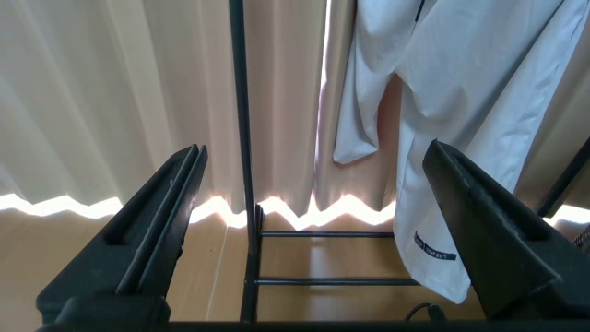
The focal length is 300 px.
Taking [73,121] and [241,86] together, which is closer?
[241,86]

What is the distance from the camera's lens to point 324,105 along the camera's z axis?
79.2 centimetres

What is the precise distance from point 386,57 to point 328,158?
369 millimetres

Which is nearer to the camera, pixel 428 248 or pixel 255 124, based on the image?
pixel 428 248

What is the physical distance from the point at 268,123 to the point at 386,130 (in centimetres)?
30.8

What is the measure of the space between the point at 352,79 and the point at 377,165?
282 mm

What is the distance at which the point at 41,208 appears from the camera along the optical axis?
1009 millimetres

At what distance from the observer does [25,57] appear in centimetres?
70.6

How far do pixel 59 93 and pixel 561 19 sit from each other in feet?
3.209

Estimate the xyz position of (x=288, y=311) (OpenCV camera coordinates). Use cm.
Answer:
(-0.5, 37.4, 77.5)

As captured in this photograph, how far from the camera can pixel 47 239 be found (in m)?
0.947

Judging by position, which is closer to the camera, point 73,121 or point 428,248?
point 428,248

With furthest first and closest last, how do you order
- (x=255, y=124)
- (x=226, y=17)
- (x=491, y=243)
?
(x=255, y=124), (x=226, y=17), (x=491, y=243)

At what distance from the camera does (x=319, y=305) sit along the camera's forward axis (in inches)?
30.92

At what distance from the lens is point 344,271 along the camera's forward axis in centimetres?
85.9

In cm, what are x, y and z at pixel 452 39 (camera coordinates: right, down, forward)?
(22.0, -17.3, 40.3)

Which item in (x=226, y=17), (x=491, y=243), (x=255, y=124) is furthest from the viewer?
(x=255, y=124)

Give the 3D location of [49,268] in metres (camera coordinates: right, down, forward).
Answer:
(-0.701, 0.298, 0.872)

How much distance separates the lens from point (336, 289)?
2.684 feet

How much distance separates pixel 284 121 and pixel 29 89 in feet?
2.121

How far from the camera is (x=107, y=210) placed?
1018 millimetres

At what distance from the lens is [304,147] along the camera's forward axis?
2.854 feet

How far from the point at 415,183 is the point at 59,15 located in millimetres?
845
